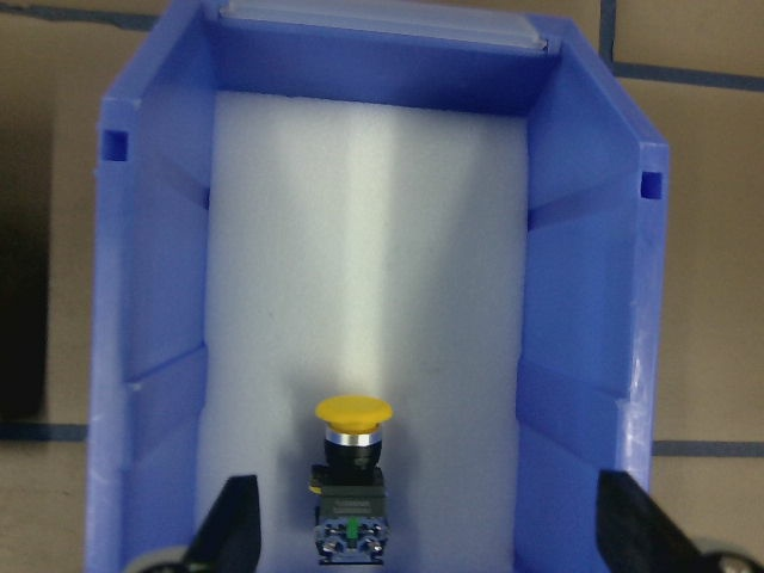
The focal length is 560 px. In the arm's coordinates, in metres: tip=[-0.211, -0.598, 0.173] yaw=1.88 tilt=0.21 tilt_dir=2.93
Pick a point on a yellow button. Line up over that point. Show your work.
Yellow button: at (351, 414)
Spot straight below the gripper: (385, 418)
Gap right in the picture ~ -0.017 m
Gap up in the picture ~ 0.002 m
Picture right, in the arm's axes = (cos(yaw), sin(yaw)) = (cos(1.88), sin(1.88)) = (-0.304, 0.953)
Picture up, in the arm's axes = (-sin(yaw), cos(yaw)) = (-0.953, -0.304)
Move = gap right * picture right + gap up * picture up = -0.017 * (-0.304, 0.953) + 0.002 * (-0.953, -0.304) = (0.003, -0.017) m
Target = tip + move = (-0.211, -0.598) + (0.003, -0.017) = (-0.208, -0.615) m
Distance to move = sqrt(0.003**2 + (-0.017)**2) = 0.017 m
Lined up to begin with (within 0.02 m)? 0.017 < 0.02, so yes
